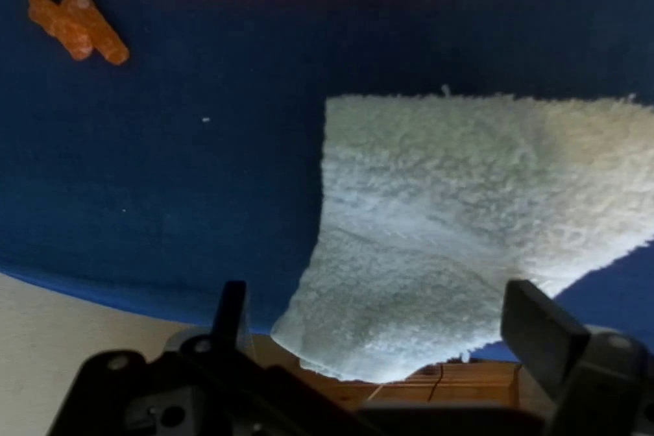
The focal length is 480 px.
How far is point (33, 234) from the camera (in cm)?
24.7
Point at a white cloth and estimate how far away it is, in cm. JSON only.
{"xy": [467, 201], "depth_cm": 15.0}
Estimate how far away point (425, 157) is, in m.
0.148
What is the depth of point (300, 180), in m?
0.200
